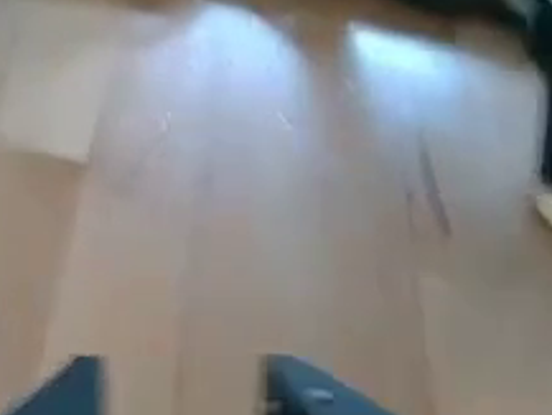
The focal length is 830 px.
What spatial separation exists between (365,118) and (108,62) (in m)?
0.130

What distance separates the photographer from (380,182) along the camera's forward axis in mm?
397

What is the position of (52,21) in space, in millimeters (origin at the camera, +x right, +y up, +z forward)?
(-112, 94, 405)

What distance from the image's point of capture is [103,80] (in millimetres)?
384

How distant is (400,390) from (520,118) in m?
0.214

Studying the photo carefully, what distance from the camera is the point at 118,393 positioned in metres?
0.267

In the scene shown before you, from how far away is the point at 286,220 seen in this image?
35.7 cm

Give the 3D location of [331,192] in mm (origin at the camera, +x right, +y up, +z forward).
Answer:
(22, 6, 379)

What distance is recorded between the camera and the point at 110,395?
0.265 metres

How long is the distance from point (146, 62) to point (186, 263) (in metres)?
0.130

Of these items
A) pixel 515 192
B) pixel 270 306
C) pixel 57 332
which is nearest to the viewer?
pixel 57 332

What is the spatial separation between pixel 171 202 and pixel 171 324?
6.4 centimetres

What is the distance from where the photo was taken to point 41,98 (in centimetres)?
36.1

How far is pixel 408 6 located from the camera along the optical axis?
1.727 ft

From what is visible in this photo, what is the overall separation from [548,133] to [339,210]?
0.102 m

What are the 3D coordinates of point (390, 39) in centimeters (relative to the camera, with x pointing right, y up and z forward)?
(6.0, 9.4, 49.3)

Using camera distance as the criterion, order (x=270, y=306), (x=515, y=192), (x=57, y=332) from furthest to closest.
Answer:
(x=515, y=192), (x=270, y=306), (x=57, y=332)

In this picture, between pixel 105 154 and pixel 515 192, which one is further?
pixel 515 192

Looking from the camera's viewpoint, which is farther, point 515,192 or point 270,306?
point 515,192

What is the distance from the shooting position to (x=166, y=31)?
0.431 metres

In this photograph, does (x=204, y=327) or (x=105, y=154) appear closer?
(x=204, y=327)

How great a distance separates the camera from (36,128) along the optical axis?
1.134 feet

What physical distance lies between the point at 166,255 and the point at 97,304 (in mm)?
39
